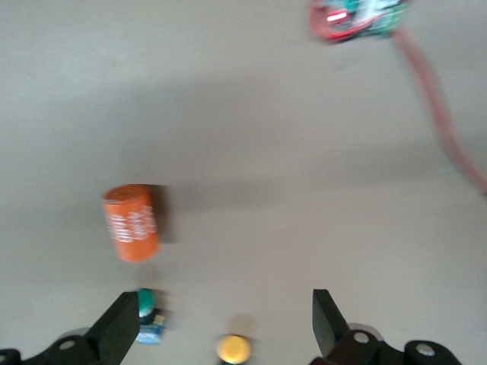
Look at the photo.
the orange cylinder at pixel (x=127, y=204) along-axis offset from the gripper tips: 6.0 inches
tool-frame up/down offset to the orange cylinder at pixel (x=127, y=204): Up by 1.1 inches
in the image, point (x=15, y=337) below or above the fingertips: Below
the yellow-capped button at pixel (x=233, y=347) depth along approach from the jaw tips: 9.2 inches
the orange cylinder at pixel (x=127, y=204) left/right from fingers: Left by 4.6 inches
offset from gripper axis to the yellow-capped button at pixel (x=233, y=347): Left by 0.3 inches, then down by 7.4 inches
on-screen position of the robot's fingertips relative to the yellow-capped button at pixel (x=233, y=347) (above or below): Above
